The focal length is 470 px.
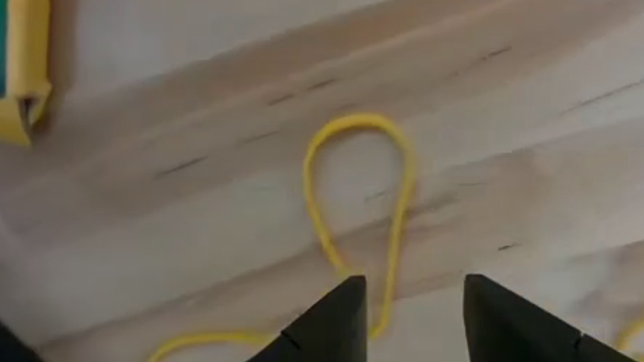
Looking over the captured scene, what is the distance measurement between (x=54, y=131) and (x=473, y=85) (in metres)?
0.107

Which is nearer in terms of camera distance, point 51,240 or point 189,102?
point 189,102

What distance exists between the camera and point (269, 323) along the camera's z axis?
16.4cm

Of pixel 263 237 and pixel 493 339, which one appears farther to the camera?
pixel 263 237

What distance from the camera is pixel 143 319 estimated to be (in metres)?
0.166

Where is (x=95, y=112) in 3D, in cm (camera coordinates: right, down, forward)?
(-5.6, -1.7, 12.5)

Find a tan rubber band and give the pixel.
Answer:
(361,192)

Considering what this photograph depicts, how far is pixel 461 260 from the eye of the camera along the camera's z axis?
0.476 ft

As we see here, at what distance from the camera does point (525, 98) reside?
4.61 inches

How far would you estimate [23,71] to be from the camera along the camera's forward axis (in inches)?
4.40

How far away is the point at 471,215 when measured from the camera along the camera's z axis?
0.444ft

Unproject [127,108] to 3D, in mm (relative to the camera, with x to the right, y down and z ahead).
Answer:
(-48, -18, 124)

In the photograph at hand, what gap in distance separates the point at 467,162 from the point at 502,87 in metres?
0.022

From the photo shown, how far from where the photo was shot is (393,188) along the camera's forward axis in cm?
13.2

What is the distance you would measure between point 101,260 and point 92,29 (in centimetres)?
7.2

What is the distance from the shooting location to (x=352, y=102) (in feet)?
0.391

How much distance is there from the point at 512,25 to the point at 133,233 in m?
0.119

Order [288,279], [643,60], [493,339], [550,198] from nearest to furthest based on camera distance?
1. [493,339]
2. [643,60]
3. [550,198]
4. [288,279]
